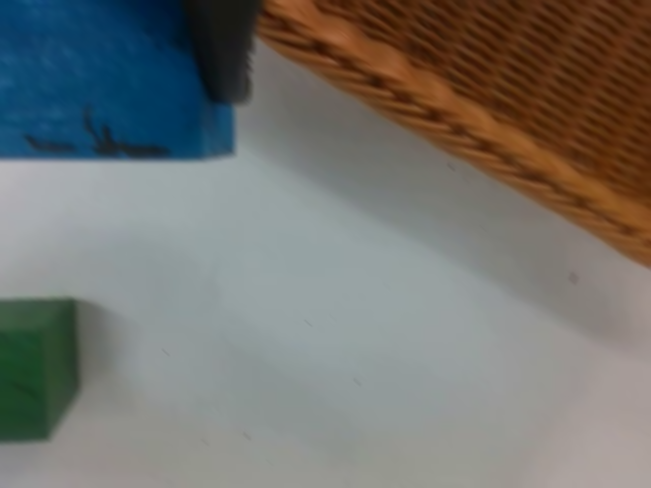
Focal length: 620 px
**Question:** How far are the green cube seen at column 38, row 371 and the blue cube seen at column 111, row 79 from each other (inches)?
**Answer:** 7.5 in

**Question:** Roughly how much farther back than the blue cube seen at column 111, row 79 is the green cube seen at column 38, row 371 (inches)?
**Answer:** Around 6.0 in deeper.

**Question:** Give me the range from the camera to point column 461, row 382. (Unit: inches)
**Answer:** About 13.0 in from the camera.

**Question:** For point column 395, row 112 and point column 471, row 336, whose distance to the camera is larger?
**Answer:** Point column 471, row 336, I'd say.

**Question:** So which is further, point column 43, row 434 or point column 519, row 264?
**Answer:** I'd go with point column 519, row 264.

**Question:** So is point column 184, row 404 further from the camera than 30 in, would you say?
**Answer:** no

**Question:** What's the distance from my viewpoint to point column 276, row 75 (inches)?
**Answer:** 11.5 in or so.

